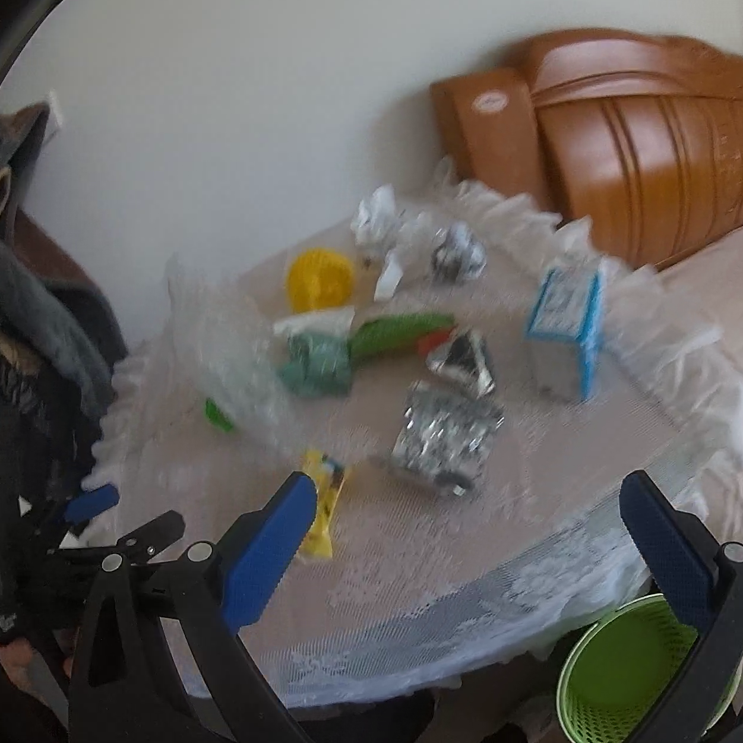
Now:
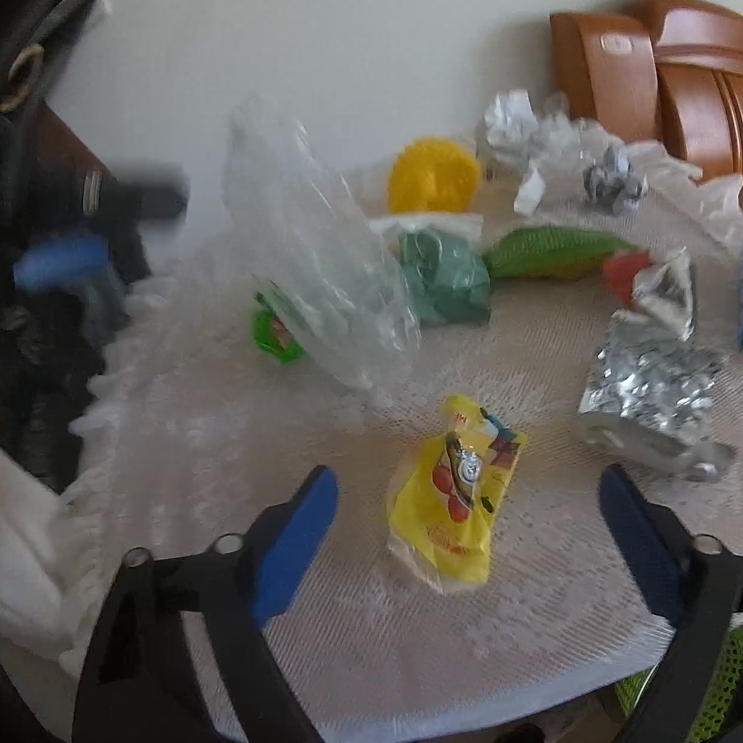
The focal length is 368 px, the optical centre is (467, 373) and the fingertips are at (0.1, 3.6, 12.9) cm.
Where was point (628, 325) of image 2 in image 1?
[418, 392]
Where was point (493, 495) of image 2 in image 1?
[330, 506]
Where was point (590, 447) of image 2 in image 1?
[398, 476]
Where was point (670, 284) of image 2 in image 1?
[463, 352]
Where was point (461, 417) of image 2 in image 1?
[309, 462]
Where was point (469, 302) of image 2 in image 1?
[335, 381]
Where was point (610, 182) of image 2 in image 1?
[448, 262]
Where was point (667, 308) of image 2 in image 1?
[460, 371]
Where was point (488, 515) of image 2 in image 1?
[327, 517]
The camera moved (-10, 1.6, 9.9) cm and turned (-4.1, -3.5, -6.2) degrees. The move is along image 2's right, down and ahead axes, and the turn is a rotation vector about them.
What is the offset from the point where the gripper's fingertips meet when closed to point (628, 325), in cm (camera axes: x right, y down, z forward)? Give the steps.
In image 1: (418, 392)
Lens distortion: small
Without the rotation = (418, 392) rotated by (4.1, 3.5, 6.2) degrees = (440, 362)
Shift in x = 440 - 628 = -188 px
Pixels from centre = 440 - 467 = -27 px
Depth = (focal length · move right - pixels from centre · move ahead) / shift = (368 · (-10) - (-27) · 9.9) / (-188) = (-3680 - (-267.3)) / (-188) = -3412.7 / (-188) = 18.2 cm
Right of the camera ≈ 8.5 cm
Down from the camera ≈ -2.5 cm
Offset = (right, down, depth) - fingertips = (8.5, -2.5, 18.2) - (0.1, 3.6, 12.9) = (8.4, -6.1, 5.3) cm
If I closed now, would that point be between the fingertips? no
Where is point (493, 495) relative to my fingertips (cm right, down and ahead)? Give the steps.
In image 1: (330, 506)
Lens distortion: too large to triangulate
Depth ≈ 14.2 cm
Right of the camera ≈ 1.0 cm
Down from the camera ≈ 4.9 cm
Offset = (right, down, depth) - fingertips = (1.0, 4.9, 14.2) - (0.1, 3.6, 12.9) = (0.9, 1.3, 1.3) cm
If I closed now, would that point be between the fingertips? maybe
